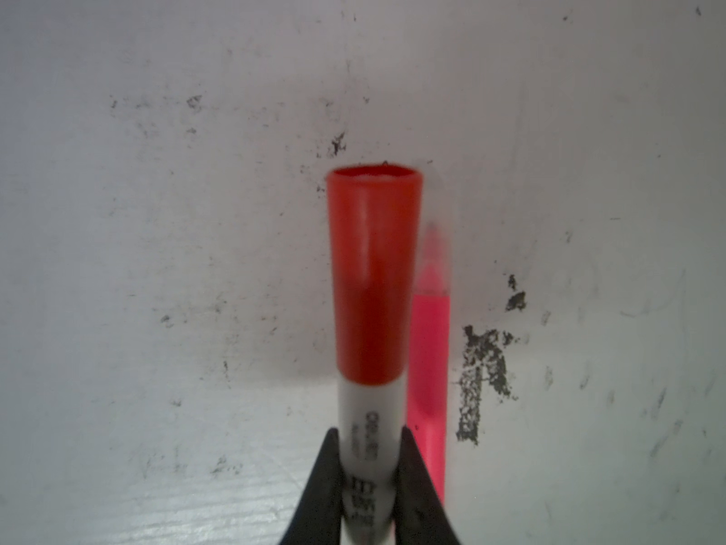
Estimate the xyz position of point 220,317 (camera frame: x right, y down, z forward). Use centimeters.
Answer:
(-5.2, 1.5, 11.3)

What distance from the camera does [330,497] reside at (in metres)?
0.062

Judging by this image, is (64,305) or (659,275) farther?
(659,275)

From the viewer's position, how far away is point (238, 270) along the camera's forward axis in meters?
0.113

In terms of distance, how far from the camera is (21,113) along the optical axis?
10.2 centimetres

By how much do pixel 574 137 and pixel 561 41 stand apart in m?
0.037

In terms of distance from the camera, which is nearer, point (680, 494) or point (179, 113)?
point (179, 113)

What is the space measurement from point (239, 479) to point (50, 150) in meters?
0.126

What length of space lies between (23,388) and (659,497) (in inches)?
10.40

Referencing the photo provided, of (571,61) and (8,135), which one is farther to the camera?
(571,61)

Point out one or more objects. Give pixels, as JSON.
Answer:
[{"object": "red cap", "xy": [375, 273]}, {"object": "white pen", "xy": [371, 400]}]

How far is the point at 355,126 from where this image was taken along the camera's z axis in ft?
0.381

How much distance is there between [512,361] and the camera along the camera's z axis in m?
0.129

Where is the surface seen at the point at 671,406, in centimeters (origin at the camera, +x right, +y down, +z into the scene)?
(14.4, 5.8, 14.0)

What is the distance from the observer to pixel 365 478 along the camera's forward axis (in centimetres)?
6.7

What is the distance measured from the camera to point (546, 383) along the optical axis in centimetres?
13.2

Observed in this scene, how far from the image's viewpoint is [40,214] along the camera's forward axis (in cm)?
10.4

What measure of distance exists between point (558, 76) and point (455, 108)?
1.87 inches
